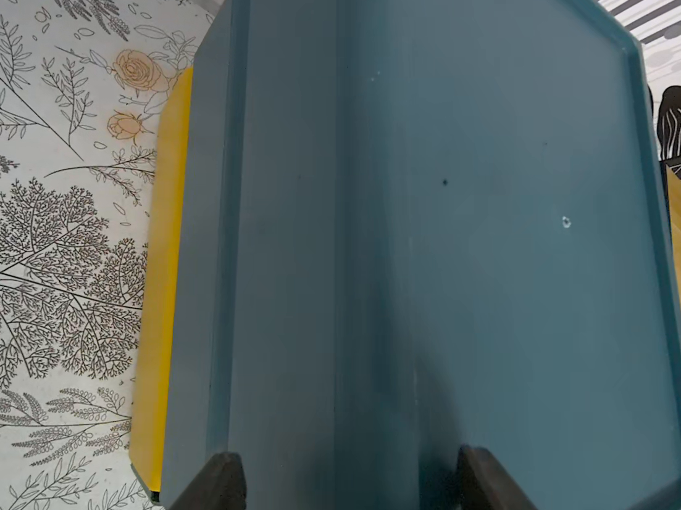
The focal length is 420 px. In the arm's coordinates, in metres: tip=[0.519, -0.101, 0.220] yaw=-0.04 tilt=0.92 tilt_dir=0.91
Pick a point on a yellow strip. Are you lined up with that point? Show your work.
Yellow strip: pixel (148, 415)
Where the gripper would land if lowered straight down: (343, 465)
Error right in the image ≈ -0.008 m
Error up in the image ≈ -0.007 m (measured parallel to the ground, though from here the point appears above the landing spot)
Image right, in the arm's axes = (cos(yaw), sin(yaw)) = (cos(-0.04), sin(-0.04)) = (0.999, -0.040)
Image up, in the arm's axes = (-sin(yaw), cos(yaw)) = (0.040, 0.999)
Move = error right · image right + error up · image up = -0.008 · (0.999, -0.040) + (-0.007) · (0.040, 0.999) = (-0.008, -0.007) m
Target = tip + move = (0.519, -0.101) + (-0.008, -0.007) = (0.511, -0.108) m
Distance to move = √((-0.008)² + (-0.007)²) = 0.011 m
Lined up (within 0.02 m)? 0.011 < 0.02, so yes
